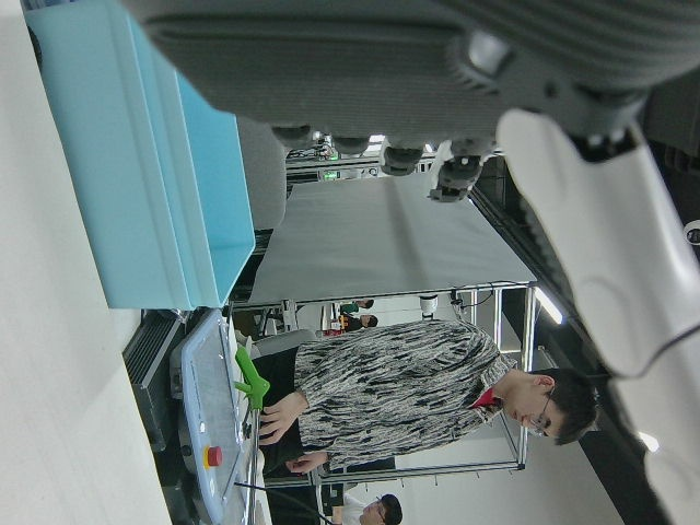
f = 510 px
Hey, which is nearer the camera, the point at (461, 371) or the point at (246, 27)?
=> the point at (246, 27)
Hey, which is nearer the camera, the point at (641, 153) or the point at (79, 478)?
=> the point at (641, 153)
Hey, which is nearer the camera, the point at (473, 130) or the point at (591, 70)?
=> the point at (591, 70)
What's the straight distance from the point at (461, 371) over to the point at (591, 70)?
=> approx. 156.9 centimeters
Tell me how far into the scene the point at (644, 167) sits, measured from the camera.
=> approx. 8.9 centimeters
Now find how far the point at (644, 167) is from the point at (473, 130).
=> approx. 3.0 centimeters
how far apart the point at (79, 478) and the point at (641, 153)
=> approx. 53.4 centimeters
